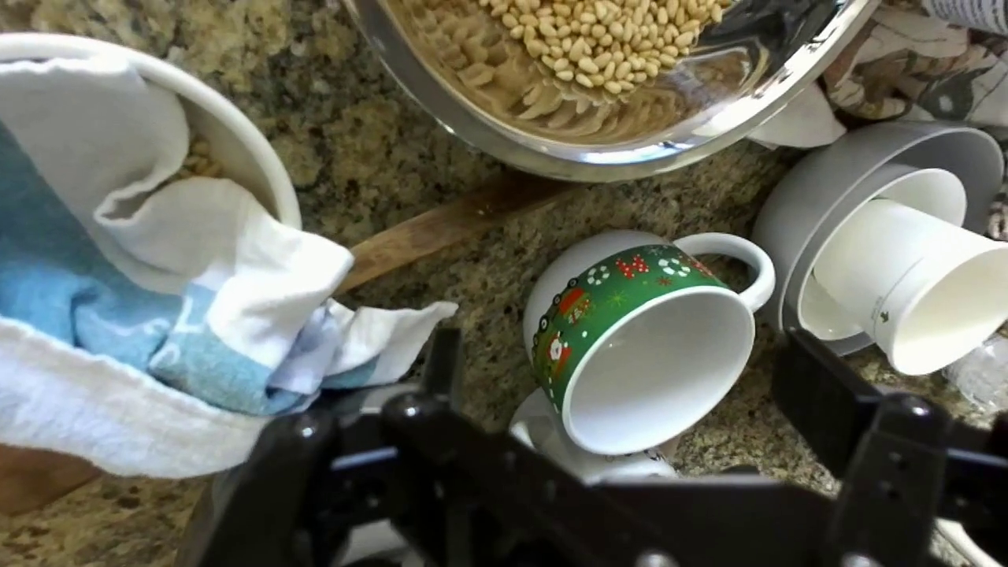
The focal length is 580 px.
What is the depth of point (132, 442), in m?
0.210
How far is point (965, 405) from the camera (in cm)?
41.3
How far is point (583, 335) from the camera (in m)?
0.280
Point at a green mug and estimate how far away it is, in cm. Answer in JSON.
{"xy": [607, 308], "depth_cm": 27.9}
